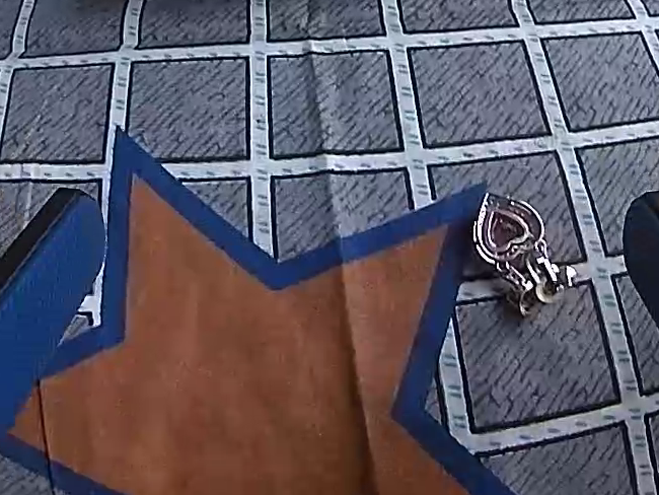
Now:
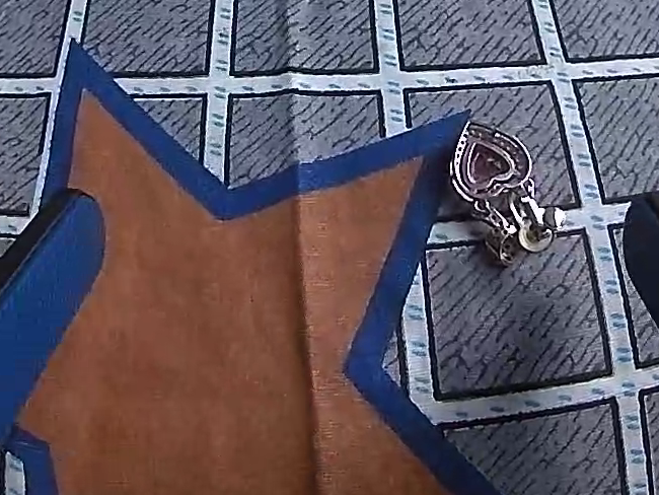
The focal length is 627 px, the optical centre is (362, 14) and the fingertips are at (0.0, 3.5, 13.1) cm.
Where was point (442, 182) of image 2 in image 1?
[466, 246]
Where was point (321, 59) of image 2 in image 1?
[352, 140]
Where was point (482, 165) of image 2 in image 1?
[501, 230]
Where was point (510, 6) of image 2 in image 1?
[517, 83]
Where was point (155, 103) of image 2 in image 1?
[203, 187]
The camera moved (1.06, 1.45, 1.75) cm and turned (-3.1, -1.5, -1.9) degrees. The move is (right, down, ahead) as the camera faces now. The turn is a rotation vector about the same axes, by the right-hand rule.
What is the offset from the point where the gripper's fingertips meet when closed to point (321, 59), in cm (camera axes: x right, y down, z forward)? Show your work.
Match in image 1: (352, 140)
Lens distortion: small
With the camera's turn undone = (352, 140) rotated by (3.1, 1.5, 1.9) degrees = (365, 105)
Parallax in y = 105 - 59 = 46 px
Pixels from centre = 105 - 14 = 91 px
Depth = (focal length · move down - pixels from centre · move ahead) / parallax = (627 · 1.45 - 91 · 1.75) / 46 = (909.15 - 159.25) / 46 = 749.9 / 46 = 16.3 cm
Right of the camera = (x - centre x) · depth / focal length = (321 - 362) · 16.3 / 627 = -1.1 cm
Down from the camera = (y - centre y) · depth / focal length = (59 - 14) · 16.3 / 627 = 1.2 cm
Offset = (right, down, depth) - fingertips = (-1.1, 1.2, 16.3) - (0.0, 3.5, 13.1) = (-1.1, -2.3, 3.2) cm
Between the fingers? no
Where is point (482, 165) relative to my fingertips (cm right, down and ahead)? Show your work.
Match in image 1: (501, 230)
Lens distortion: too large to triangulate
Depth ≈ 13.4 cm
Right of the camera ≈ 2.7 cm
Down from the camera ≈ 3.3 cm
Offset = (right, down, depth) - fingertips = (2.7, 3.3, 13.4) - (0.0, 3.5, 13.1) = (2.7, -0.2, 0.3) cm
Between the fingers? maybe
